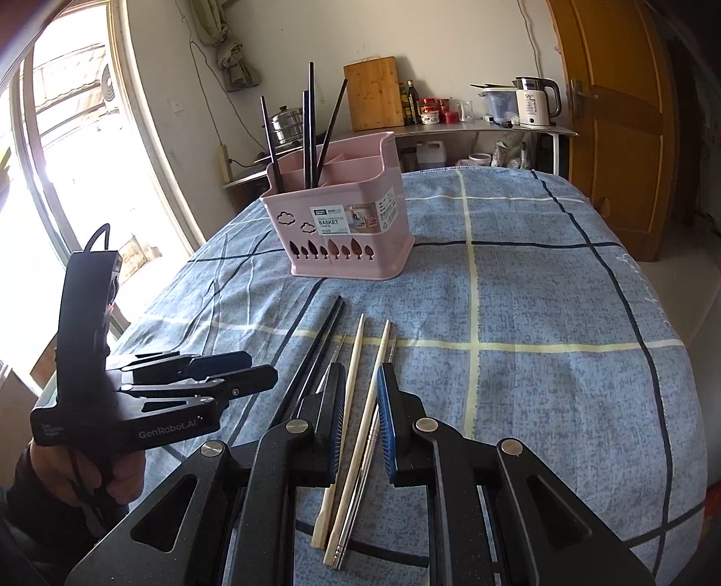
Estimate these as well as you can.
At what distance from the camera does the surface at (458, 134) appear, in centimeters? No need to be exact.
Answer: approximately 130 centimeters
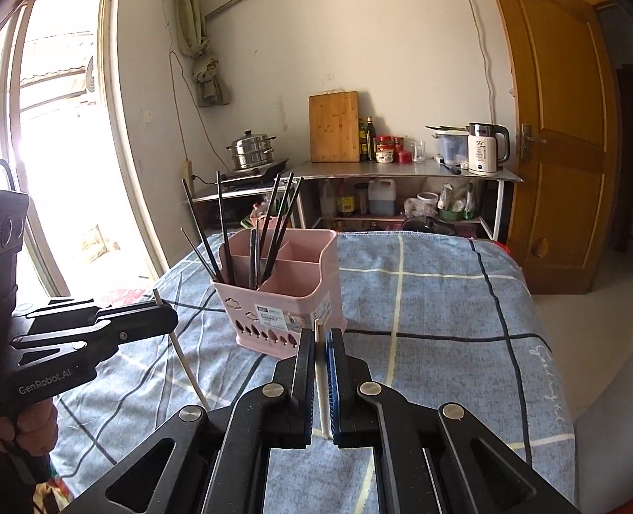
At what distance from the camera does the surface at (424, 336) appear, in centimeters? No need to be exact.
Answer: approximately 32 centimeters
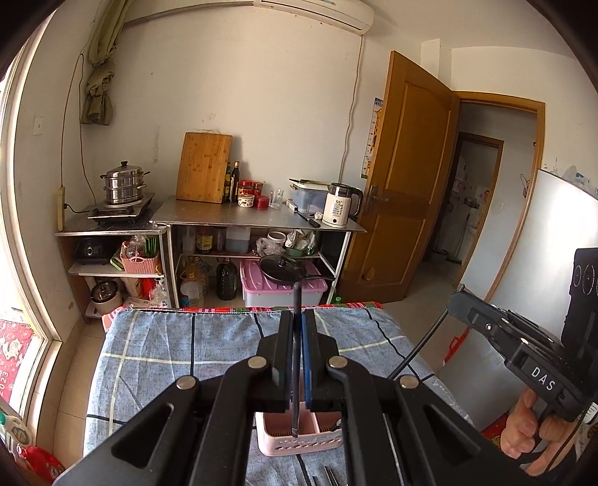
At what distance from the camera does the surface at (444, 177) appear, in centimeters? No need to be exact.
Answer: approximately 150 centimeters
